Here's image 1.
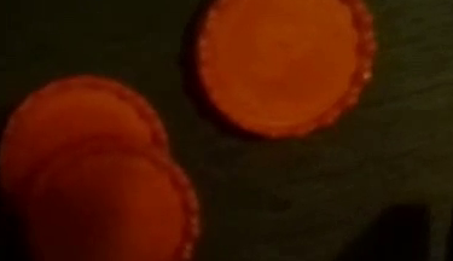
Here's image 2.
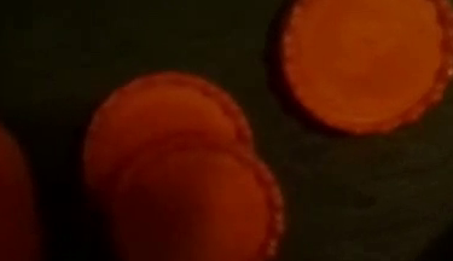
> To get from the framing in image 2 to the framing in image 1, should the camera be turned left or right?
right
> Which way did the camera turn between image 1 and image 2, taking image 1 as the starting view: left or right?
left
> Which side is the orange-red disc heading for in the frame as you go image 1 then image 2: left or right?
right
